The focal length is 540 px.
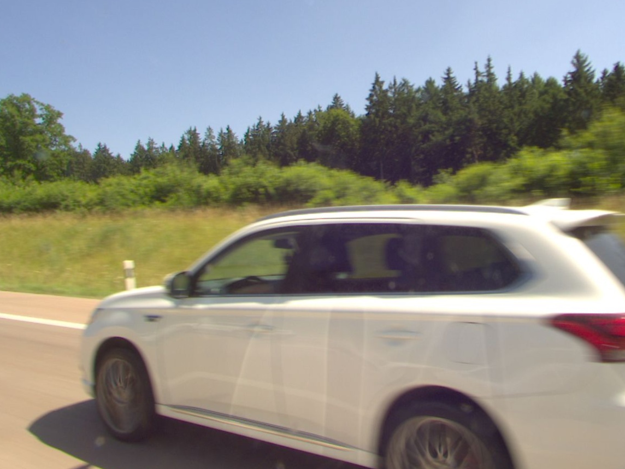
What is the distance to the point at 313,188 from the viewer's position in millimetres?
25858

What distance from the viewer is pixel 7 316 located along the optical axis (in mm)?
11648

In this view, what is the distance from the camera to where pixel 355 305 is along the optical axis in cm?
306

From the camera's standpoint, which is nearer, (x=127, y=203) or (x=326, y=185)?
(x=326, y=185)

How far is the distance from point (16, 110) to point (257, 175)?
68.2m

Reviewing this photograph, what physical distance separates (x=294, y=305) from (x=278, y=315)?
203 millimetres

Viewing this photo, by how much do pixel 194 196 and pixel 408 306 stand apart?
28927mm

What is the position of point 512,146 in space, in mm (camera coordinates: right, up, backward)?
(28278, 11994, -73221)

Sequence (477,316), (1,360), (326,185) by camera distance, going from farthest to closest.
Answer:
1. (326,185)
2. (1,360)
3. (477,316)

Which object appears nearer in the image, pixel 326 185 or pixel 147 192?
pixel 326 185

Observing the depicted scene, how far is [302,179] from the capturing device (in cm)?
2612

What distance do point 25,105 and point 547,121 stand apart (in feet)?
249

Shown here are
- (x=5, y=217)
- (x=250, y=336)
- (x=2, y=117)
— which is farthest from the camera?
(x=2, y=117)

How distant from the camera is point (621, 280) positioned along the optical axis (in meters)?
2.26

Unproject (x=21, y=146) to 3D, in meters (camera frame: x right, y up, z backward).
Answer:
(-41.33, 12.17, -82.34)

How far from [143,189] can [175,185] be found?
2234mm

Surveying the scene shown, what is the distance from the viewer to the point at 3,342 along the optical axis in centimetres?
863

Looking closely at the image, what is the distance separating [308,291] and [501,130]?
260ft

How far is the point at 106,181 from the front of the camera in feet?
119

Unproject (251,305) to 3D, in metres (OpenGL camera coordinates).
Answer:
(-0.38, -0.44, -3.49)

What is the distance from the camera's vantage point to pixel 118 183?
119ft

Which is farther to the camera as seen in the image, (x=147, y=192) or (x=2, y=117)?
(x=2, y=117)

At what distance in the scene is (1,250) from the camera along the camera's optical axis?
28481 mm
